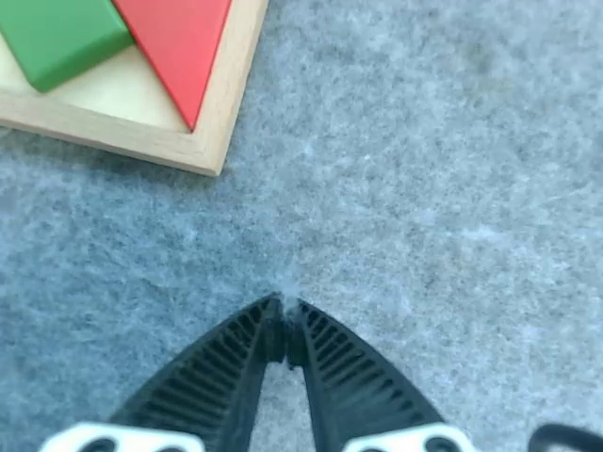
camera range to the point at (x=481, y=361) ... 13.5 centimeters.
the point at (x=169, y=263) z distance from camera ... 13.5 centimeters.
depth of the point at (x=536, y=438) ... 13.2 centimeters.
